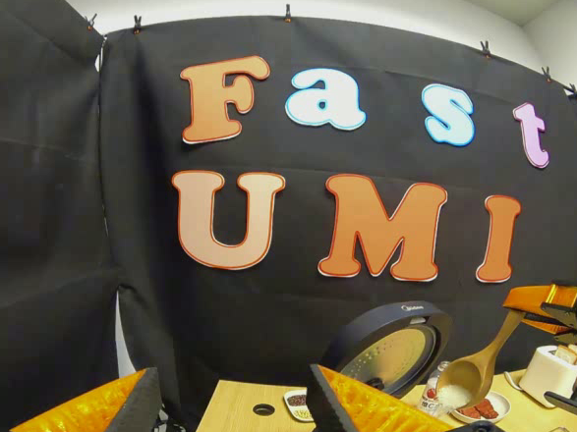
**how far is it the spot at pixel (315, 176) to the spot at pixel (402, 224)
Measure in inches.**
roughly 11.7 in

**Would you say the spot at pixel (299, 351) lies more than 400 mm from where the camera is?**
yes

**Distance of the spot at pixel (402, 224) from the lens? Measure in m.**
Close to 0.870 m.

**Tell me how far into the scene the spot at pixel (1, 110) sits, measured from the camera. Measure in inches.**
Roughly 16.4 in.

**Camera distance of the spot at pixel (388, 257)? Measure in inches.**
That's 34.2 in.

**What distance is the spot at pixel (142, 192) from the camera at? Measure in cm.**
The camera is 89.1 cm from the spot at pixel (142, 192).

